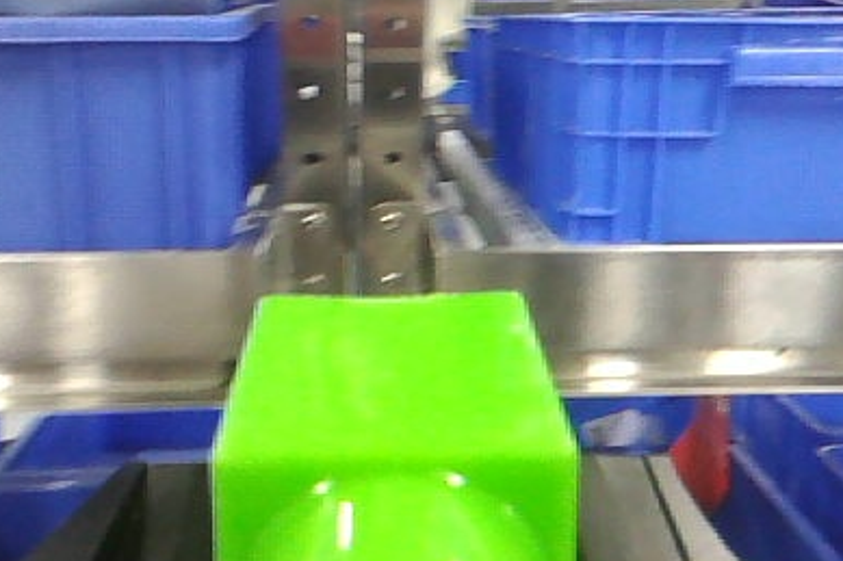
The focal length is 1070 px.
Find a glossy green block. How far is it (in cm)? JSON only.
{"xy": [397, 458], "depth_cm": 8.6}
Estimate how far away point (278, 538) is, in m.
0.09
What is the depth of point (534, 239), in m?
0.70
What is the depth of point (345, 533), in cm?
8.2
